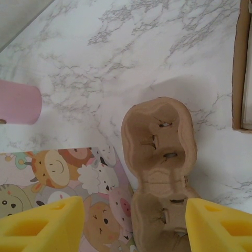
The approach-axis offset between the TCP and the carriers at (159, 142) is 20cm.
